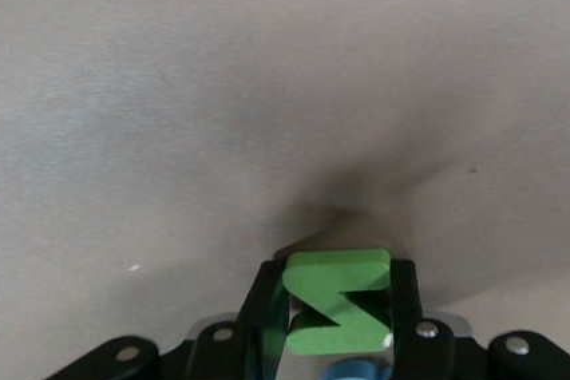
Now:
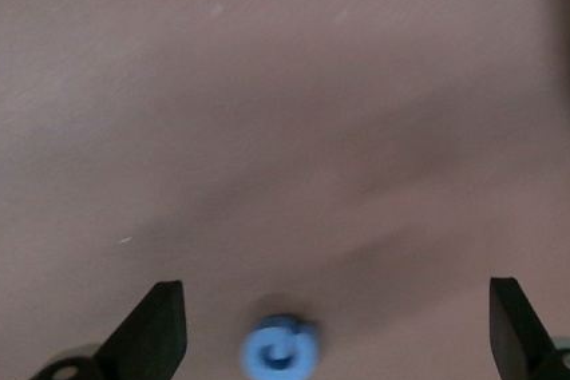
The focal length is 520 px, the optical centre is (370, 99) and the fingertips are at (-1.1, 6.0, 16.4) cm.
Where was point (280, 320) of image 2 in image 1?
[356, 366]
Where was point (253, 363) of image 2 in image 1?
out of view
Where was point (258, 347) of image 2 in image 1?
out of view
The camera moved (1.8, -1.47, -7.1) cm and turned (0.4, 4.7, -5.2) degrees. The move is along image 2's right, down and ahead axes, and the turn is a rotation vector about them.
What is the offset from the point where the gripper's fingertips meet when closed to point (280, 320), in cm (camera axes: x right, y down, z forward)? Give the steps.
Match in image 1: (356, 366)
Lens distortion: small
With the camera's turn undone = (356, 366) rotated by (-0.4, -4.7, 5.2) degrees = (288, 368)
Parallax in y = 368 − 320 = 48 px
Pixels from centre = 368 − 99 = 269 px
Depth = (focal length × move down − pixels from centre × move ahead) ÷ parallax = (520 × (-1.47) − 269 × (-7.1)) ÷ 48 = (-764.4 − (-1909.9)) ÷ 48 = 1145.5 ÷ 48 = 23.9 cm
Right of the camera = (x − centre x) × depth ÷ focal length = (280 − 370) × 23.9 ÷ 520 = -4.1 cm
Down from the camera = (y − centre y) × depth ÷ focal length = (320 − 99) × 23.9 ÷ 520 = 10.2 cm
Offset = (right, down, depth) − fingertips = (-4.1, 10.2, 23.9) − (-1.1, 6.0, 16.4) = (-3.0, 4.2, 7.5) cm
Between the fingers? no
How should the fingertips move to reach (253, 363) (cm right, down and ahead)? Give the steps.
Match in image 1: out of view, so can't triangulate
Estimated depth ≈ 23.1 cm
Right of the camera = (x − centre x) × depth ÷ focal length = (253 − 370) × 23.1 ÷ 520 = -5.2 cm
Down from the camera = (y − centre y) × depth ÷ focal length = (363 − 99) × 23.1 ÷ 520 = 11.7 cm
Offset = (right, down, depth) − fingertips = (-5.2, 11.7, 23.1) − (-1.1, 6.0, 16.4) = (-4.1, 5.7, 6.7) cm
Between the fingers? no
